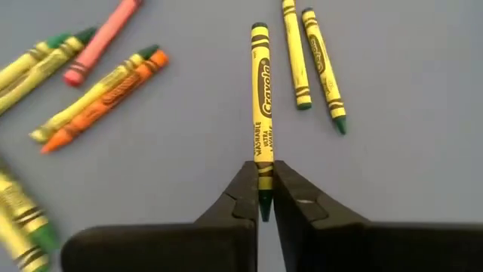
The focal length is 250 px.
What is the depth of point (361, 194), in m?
0.154
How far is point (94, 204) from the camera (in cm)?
14.3
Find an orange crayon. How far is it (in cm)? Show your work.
Location: (106, 102)
Edges: (43, 153), (165, 54)
Span in pixels = sqrt((165 - 43)^2 + (153 - 54)^2) = 157 px
Physical span ≈ 9.2 cm
Depth = focal length * physical span / span in pixels = 250 * 9.2 / 157 = 14.6 cm
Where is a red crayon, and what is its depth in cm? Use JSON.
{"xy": [84, 63], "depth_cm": 15.3}
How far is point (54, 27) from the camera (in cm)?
16.3
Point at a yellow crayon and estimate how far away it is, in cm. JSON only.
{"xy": [296, 52], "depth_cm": 16.4}
